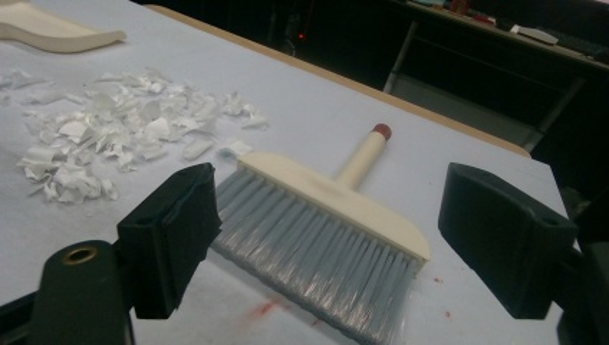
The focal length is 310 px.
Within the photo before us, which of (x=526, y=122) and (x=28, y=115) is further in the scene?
(x=526, y=122)

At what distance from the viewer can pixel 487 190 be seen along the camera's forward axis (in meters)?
0.080

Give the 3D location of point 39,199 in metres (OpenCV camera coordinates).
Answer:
(-0.173, 0.018, 0.203)

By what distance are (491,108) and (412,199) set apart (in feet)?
4.982

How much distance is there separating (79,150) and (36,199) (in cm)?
5.1

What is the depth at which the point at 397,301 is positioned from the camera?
0.647 ft

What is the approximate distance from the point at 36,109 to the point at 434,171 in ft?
1.286

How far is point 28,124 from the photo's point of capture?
0.845 feet

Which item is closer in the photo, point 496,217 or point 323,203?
point 496,217

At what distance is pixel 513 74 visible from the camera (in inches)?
53.82

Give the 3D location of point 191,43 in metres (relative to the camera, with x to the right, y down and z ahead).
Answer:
(-0.176, -0.201, 0.487)

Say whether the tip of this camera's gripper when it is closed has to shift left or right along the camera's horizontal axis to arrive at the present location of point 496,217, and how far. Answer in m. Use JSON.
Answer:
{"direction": "right", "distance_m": 0.039}

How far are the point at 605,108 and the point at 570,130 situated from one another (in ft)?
0.441

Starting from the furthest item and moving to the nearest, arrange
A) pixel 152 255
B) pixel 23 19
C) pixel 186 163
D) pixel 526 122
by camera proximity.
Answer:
pixel 526 122, pixel 23 19, pixel 186 163, pixel 152 255

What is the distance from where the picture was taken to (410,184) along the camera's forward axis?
12.40 inches

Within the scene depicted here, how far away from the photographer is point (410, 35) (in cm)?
152.7

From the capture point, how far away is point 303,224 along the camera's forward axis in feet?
0.736

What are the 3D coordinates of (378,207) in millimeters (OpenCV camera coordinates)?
(58, 28, 243)

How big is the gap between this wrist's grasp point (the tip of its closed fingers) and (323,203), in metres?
0.124

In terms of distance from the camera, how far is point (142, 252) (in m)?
0.064

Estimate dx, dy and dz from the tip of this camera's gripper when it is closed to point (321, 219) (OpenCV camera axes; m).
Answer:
(0.004, 0.028, 0.121)

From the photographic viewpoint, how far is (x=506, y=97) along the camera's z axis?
4.842 ft

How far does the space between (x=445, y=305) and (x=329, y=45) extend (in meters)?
1.875

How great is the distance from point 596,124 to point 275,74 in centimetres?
155.0

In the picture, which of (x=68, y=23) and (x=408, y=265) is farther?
(x=68, y=23)

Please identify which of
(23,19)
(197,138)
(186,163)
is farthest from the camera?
(23,19)

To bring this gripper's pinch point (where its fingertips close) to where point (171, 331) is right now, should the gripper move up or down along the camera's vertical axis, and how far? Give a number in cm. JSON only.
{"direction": "down", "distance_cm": 7.5}
